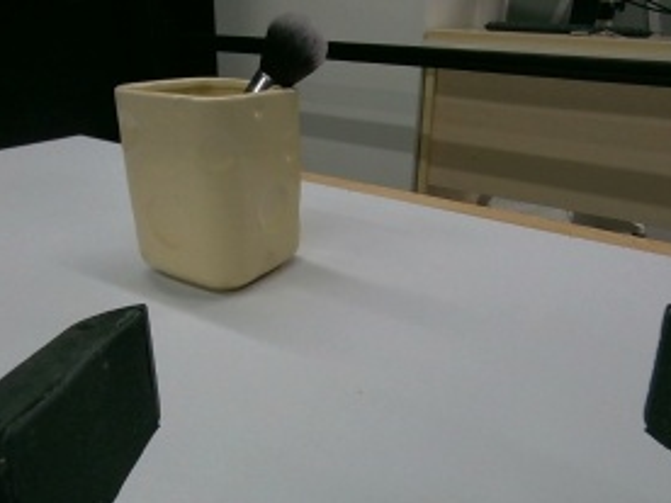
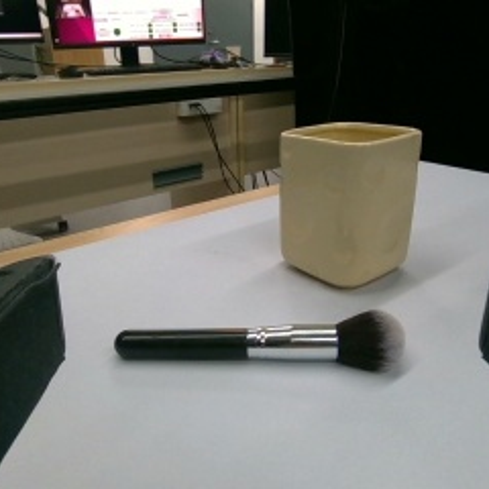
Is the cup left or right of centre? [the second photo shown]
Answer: right
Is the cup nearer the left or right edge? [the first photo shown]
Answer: left
